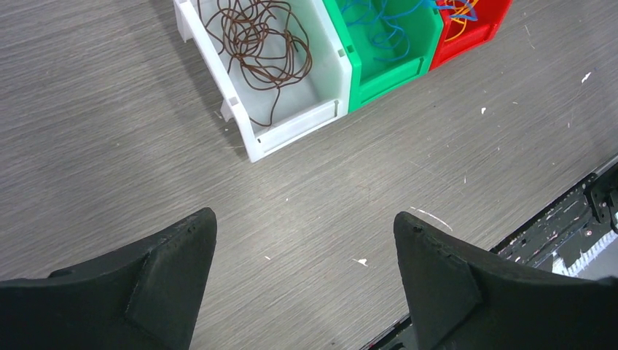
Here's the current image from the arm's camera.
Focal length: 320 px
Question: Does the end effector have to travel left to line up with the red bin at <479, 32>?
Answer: nope

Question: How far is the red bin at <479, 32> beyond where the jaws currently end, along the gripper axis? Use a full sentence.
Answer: Projected onto the approach axis, the distance from the fingertips to the red bin at <479, 32> comes to 31.1 cm.

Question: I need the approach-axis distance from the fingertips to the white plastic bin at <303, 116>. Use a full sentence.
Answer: The approach-axis offset between the TCP and the white plastic bin at <303, 116> is 17.2 cm.

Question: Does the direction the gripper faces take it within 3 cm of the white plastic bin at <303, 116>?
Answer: nope

